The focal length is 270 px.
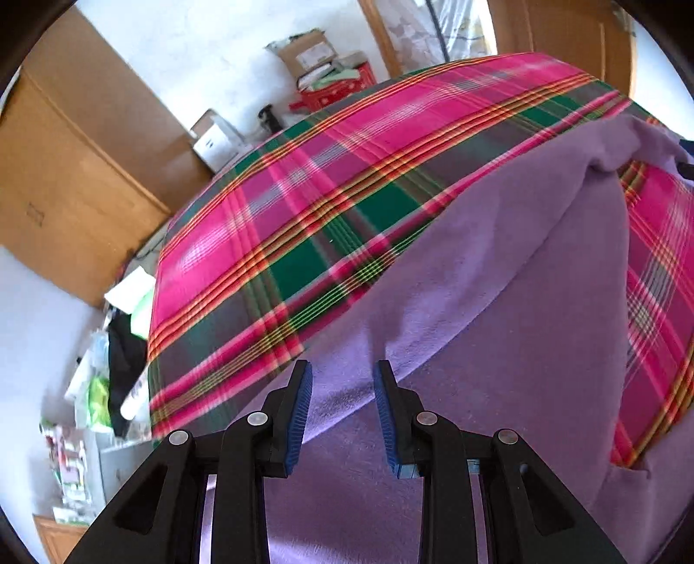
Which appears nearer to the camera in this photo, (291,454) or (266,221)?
(291,454)

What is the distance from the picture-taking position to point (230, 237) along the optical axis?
9.35 inches

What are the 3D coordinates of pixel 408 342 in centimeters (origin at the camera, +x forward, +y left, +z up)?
(12.4, -3.0, -2.1)

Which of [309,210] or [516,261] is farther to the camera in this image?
[309,210]

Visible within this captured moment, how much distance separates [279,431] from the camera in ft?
0.236

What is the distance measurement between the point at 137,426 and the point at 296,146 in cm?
57.0

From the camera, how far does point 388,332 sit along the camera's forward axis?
0.411ft

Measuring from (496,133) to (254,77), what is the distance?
45.18 inches

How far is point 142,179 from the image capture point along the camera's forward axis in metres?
0.609

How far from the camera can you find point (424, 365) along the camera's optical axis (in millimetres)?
121

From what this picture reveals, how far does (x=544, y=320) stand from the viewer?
103 millimetres

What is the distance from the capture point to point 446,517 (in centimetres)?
4.0

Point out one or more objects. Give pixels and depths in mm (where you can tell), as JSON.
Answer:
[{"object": "wooden wardrobe", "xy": [65, 173]}, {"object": "lilac garment", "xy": [498, 269], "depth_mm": 120}, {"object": "low stand", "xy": [121, 464]}]

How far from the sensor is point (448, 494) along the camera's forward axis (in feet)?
0.152

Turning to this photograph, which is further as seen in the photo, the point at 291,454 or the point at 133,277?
the point at 133,277

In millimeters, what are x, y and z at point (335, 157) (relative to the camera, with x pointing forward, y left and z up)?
(232, 10, 134)

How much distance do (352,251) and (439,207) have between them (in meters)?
0.067

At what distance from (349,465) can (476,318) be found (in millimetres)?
94
